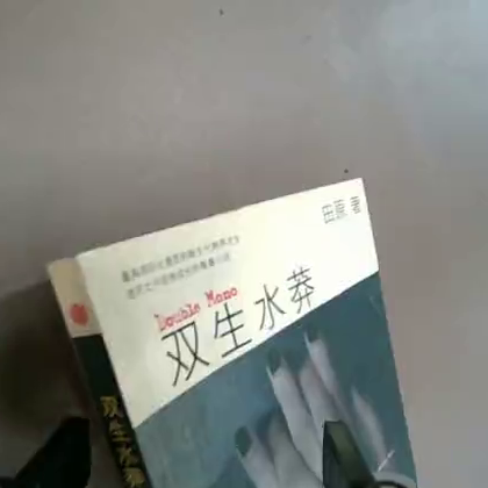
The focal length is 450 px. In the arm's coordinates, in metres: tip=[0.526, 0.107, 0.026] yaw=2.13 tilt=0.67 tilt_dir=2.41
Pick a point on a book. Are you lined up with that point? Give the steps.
Book: pixel (228, 331)
Spot straight below the gripper: (208, 431)
Error right in the picture ≈ 0.005 m
Error up in the picture ≈ 0.035 m
Picture right, in the arm's axes = (cos(yaw), sin(yaw)) = (cos(2.13), sin(2.13)) = (-0.531, 0.848)
Picture up, in the arm's axes = (-sin(yaw), cos(yaw)) = (-0.848, -0.531)
Move = error right * picture right + error up * picture up = 0.005 * (-0.531, 0.848) + 0.035 * (-0.848, -0.531) = (-0.032, -0.014) m
Target = tip + move = (0.526, 0.107) + (-0.032, -0.014) = (0.494, 0.093) m
Length of the move = sqrt((-0.032)^2 + (-0.014)^2) = 0.035 m
Lined up (within 0.02 m)? 0.035 >= 0.02, so no
